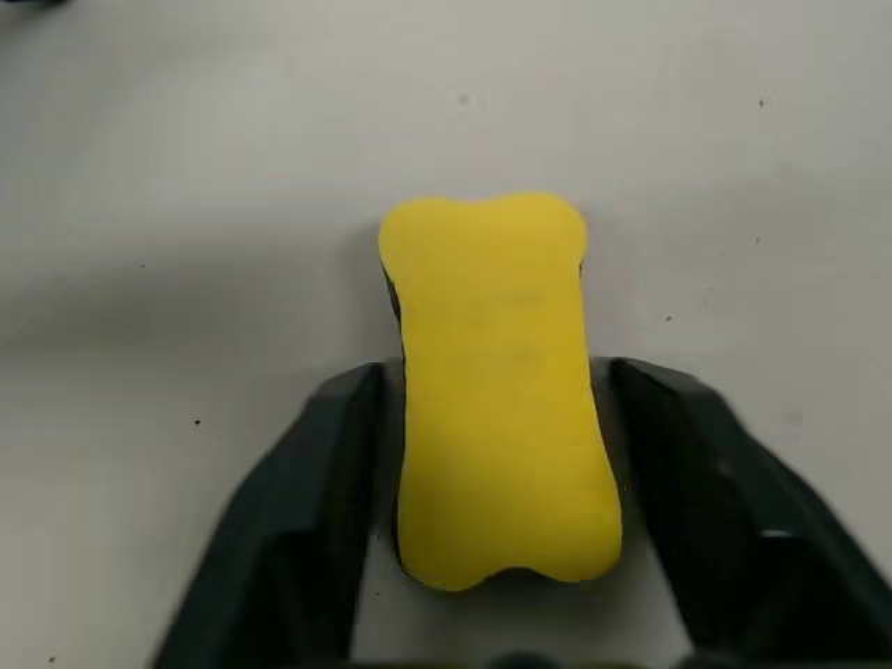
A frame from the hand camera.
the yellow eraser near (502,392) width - 0.030 metres
